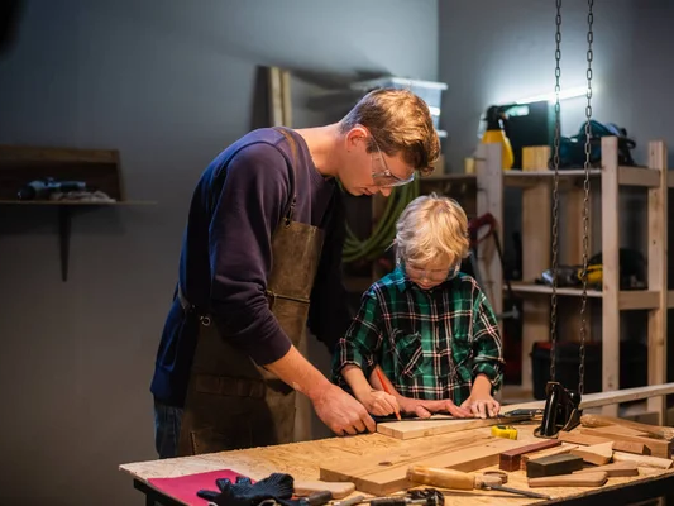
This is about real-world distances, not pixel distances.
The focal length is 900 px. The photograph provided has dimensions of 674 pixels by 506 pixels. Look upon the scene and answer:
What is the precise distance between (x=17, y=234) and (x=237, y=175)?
7.53 ft

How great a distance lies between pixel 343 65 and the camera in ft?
18.0

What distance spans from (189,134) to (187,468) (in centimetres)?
302

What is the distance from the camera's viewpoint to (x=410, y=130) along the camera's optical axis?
7.92 feet

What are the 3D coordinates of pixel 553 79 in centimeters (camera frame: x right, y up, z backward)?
(120, 96, -501)

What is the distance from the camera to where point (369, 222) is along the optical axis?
18.3 feet

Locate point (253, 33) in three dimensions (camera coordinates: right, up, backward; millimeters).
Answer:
(-469, 1232, -5055)

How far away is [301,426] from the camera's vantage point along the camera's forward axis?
501cm

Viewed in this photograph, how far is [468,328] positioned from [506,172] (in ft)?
5.98

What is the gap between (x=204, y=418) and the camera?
2476 mm

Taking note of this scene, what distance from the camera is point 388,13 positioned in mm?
5706

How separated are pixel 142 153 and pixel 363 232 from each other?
1.56 metres

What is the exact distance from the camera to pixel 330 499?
1.81 meters

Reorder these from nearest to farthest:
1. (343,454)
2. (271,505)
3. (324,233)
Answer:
1. (271,505)
2. (343,454)
3. (324,233)

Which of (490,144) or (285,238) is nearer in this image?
(285,238)

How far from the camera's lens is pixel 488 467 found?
2.12 meters

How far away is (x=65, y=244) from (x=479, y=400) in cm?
244

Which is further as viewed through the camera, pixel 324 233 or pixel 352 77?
pixel 352 77

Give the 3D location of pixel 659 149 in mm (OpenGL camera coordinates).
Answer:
(1487, 475, -4168)

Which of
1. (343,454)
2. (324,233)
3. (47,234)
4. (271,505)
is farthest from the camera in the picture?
(47,234)

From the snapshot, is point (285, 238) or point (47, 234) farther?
point (47, 234)

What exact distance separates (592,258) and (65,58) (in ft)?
9.09

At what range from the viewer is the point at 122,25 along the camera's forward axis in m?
4.55
